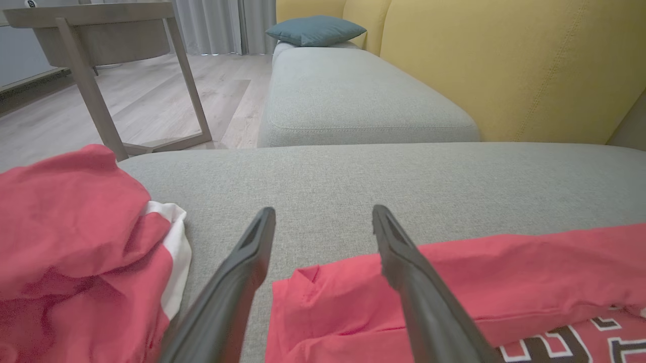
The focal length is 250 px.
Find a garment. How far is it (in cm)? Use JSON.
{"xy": [479, 282], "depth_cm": 17.4}
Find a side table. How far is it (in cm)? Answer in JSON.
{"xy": [91, 40], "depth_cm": 64.6}
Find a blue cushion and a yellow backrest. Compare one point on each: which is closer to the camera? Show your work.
Blue cushion: pixel (313, 31), depth ~ 142.9 cm
Yellow backrest: pixel (505, 66), depth ~ 57.5 cm
Comparison: 57.5 < 142.9
Closer to the camera: yellow backrest
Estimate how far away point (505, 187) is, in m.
0.298
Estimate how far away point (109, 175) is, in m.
0.213
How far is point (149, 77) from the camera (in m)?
2.183
